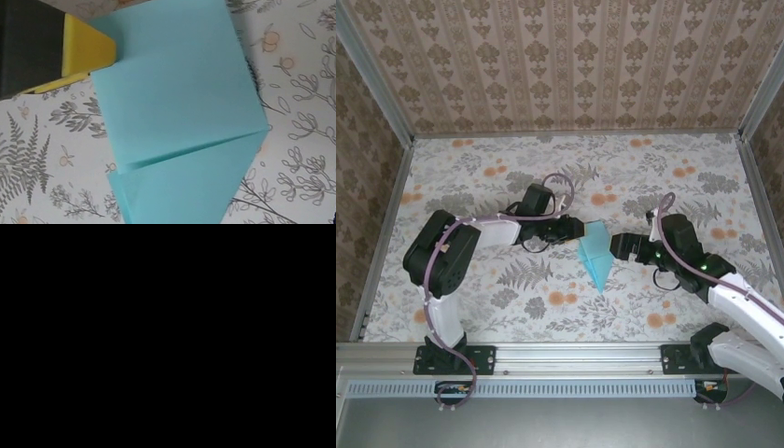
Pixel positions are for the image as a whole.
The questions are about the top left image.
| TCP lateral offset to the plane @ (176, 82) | 13 mm to the right |
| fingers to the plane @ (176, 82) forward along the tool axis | 138 mm |
